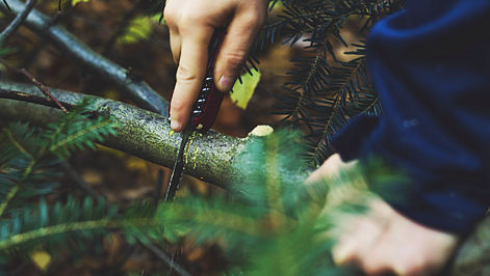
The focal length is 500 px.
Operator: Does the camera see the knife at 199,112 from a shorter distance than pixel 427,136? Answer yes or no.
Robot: No.
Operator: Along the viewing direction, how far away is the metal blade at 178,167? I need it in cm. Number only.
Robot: 40.8
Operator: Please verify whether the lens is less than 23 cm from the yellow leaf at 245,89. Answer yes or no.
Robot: No.
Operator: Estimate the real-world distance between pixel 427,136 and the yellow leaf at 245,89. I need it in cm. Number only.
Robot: 27.8
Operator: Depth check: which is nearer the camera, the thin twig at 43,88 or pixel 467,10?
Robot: pixel 467,10
